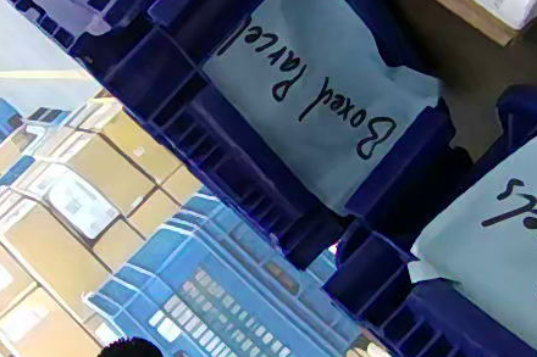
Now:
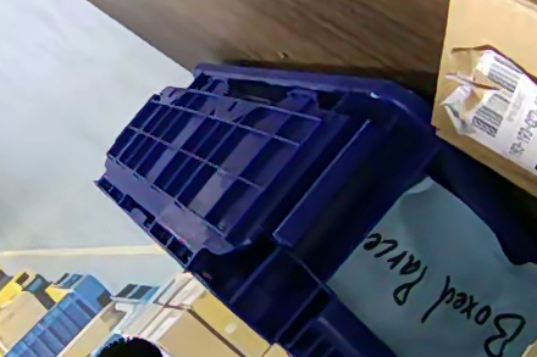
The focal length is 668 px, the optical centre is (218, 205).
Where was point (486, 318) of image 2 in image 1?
[361, 121]
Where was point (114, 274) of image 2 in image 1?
[25, 98]
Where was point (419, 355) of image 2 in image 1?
[296, 153]
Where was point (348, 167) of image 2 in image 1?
out of view
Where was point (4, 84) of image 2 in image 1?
out of view
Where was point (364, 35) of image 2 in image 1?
out of view
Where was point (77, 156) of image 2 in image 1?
out of view
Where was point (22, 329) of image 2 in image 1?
out of view
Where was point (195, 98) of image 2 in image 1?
out of view
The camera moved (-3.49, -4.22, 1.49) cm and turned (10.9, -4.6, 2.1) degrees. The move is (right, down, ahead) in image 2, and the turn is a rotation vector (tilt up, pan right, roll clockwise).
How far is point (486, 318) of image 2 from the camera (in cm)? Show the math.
Match in image 1: (361, 121)
Lens distortion: small
Without the rotation = (361, 121) rotated by (-10.9, 4.6, -2.1) degrees = (416, 242)
Disparity in y = 242 - 318 = -76 px
Pixels from centre = 242 - 205 = 37 px
Depth = (focal length · move down - pixels from centre · move ahead) / disparity = (668 · (-4.22) - 37 · 1.49) / (-76) = (-2818.96 - 55.13) / (-76) = -2874.09 / (-76) = 37.8 cm
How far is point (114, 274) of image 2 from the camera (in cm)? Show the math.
Match in image 1: (25, 98)
Lens distortion: small
Without the rotation = (25, 98) rotated by (-10.9, 4.6, -2.1) degrees = (82, 233)
Disparity in y = 233 - 274 = -41 px
Pixels from centre = 233 - 205 = 28 px
Depth = (focal length · move down - pixels from centre · move ahead) / disparity = (668 · (-4.22) - 28 · 1.49) / (-41) = (-2818.96 - 41.72) / (-41) = -2860.68 / (-41) = 69.8 cm
